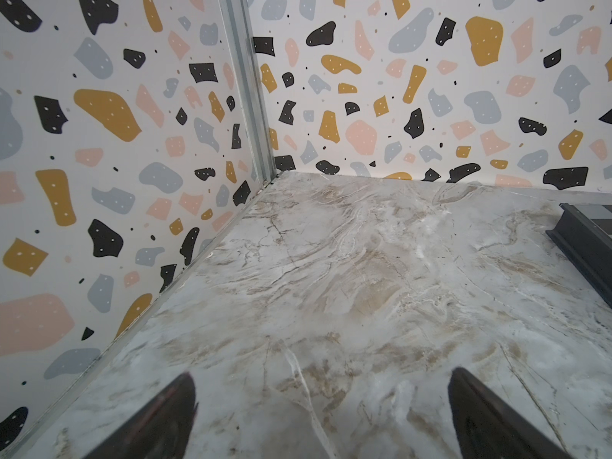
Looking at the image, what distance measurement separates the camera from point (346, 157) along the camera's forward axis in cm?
50.2

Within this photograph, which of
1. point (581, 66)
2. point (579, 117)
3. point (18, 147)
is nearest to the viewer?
point (18, 147)

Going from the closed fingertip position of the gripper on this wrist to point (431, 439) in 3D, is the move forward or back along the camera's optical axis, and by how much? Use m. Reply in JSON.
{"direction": "forward", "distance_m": 0.067}

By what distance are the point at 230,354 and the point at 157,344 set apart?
2.89 inches

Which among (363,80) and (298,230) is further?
(363,80)

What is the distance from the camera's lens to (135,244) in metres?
0.325

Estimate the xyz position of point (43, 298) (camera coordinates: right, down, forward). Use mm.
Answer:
(-240, 60, 250)

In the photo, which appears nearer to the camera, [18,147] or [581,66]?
[18,147]

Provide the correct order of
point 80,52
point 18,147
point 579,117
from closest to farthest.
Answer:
point 18,147, point 80,52, point 579,117

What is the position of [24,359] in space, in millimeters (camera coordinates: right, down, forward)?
(-248, 107, 240)

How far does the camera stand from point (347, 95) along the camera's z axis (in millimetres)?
445

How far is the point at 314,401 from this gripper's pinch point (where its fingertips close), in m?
0.116

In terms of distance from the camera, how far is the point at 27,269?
23.9cm

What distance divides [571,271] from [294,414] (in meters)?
0.303

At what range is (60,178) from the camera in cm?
25.7

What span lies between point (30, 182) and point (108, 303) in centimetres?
13.3

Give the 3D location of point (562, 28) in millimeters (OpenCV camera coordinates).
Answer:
(328, -240, 317)

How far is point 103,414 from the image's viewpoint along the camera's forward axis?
0.202m

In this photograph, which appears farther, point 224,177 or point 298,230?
point 224,177

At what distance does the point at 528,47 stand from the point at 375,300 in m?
0.386

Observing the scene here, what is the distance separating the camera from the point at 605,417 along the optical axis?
0.154 metres

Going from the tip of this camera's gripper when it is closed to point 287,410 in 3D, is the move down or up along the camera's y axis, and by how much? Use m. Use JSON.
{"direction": "down", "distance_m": 0.069}

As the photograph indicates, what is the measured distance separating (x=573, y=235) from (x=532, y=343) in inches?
5.79

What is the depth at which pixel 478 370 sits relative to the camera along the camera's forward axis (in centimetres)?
18.8

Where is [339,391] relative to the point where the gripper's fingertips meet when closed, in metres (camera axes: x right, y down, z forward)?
(0.020, 0.061, 0.098)

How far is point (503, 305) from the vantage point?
0.228m

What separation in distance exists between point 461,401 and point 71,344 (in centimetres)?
34.8
